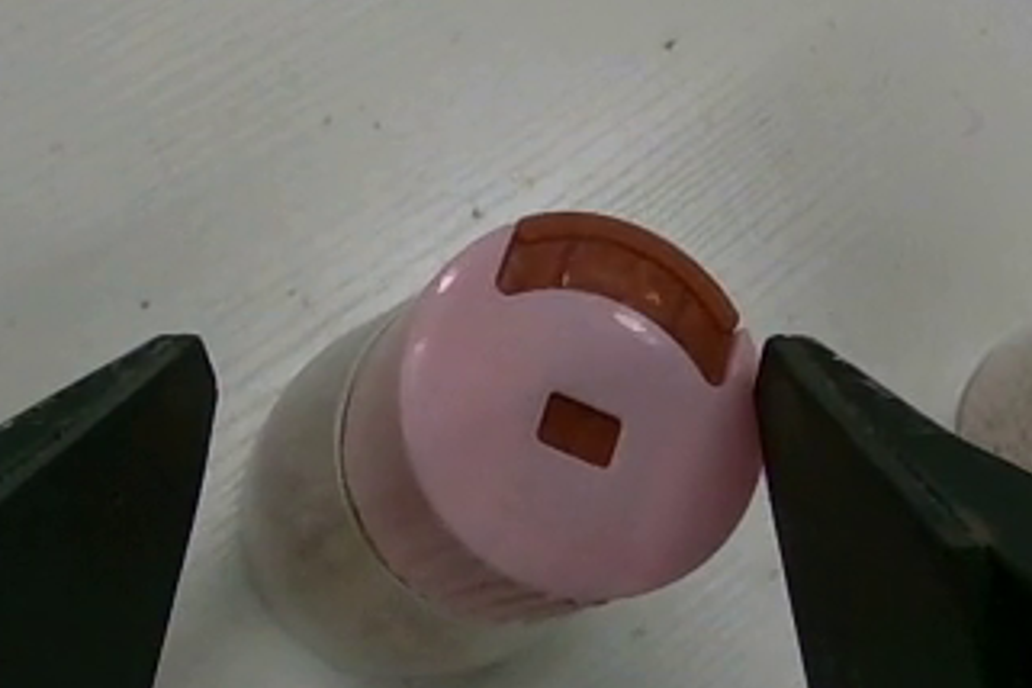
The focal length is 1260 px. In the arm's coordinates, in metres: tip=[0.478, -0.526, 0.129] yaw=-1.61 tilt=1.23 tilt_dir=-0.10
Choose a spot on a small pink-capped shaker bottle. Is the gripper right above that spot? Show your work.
Small pink-capped shaker bottle: pixel (525, 448)
Spot straight below the gripper: (480, 366)
Gap right in the picture ≈ 0.003 m
Gap up in the picture ≈ -0.011 m
Picture right, in the arm's axes = (cos(yaw), sin(yaw)) = (cos(-1.61), sin(-1.61)) = (-0.039, -0.999)
Picture up, in the arm's axes = (-sin(yaw), cos(yaw)) = (0.999, -0.039)
Move = gap right × picture right + gap up × picture up = 0.003 × (-0.039, -0.999) + (-0.011) × (0.999, -0.039) = (-0.011, -0.003) m
New position = tip + move = (0.478, -0.526) + (-0.011, -0.003) = (0.467, -0.529) m
Distance to move = √((-0.011)² + (-0.003)²) = 0.011 m
Lined up (within 0.02 m)? 0.011 < 0.02, so yes
